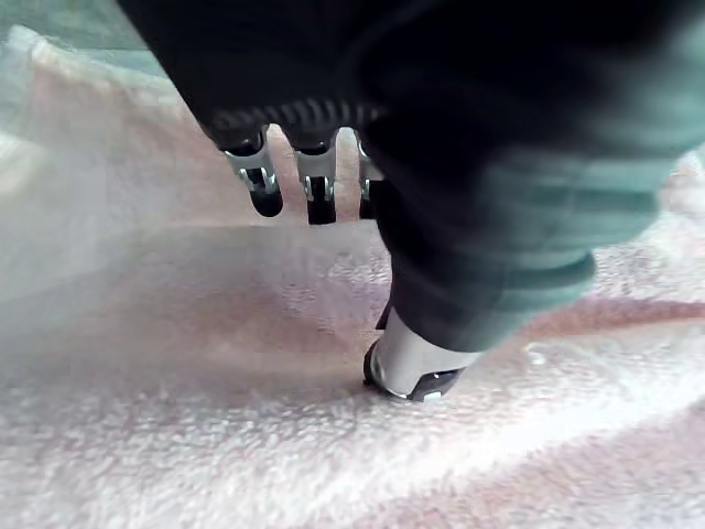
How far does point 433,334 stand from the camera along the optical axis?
80 mm

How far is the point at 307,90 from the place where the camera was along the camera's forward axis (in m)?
0.067

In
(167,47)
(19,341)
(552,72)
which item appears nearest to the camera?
(552,72)

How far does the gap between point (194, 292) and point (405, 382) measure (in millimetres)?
108

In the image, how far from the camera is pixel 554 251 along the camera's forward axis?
0.061 metres

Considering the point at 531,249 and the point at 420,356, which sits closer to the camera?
the point at 531,249

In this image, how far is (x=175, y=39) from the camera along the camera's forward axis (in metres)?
0.062

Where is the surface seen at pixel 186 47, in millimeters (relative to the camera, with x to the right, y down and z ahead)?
(-33, -44, 64)

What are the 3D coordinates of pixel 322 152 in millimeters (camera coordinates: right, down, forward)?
(-15, -50, 133)

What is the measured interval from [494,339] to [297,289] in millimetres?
93

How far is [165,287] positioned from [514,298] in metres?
0.144

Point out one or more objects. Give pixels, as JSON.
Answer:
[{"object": "towel", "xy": [221, 442]}]

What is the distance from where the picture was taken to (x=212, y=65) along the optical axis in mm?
68

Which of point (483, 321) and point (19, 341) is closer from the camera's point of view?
point (483, 321)

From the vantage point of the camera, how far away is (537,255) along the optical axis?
0.062m

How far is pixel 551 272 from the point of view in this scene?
6.5 cm

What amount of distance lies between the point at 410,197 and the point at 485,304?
0.089ft

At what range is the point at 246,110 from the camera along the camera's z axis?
0.077m
